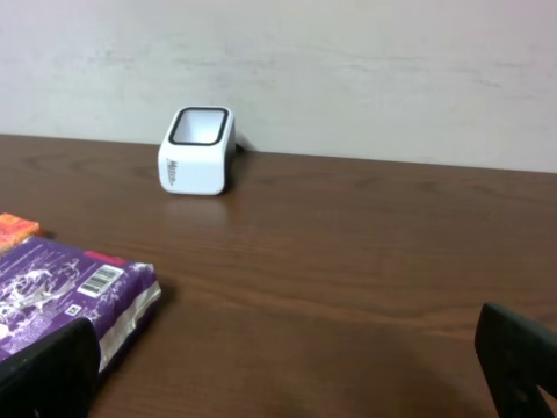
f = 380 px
If someone accidentally deleted half the image and the barcode survived, which half went, right or left? right
To remove the barcode from the shot by discarding one half, right or left, which half goes? left
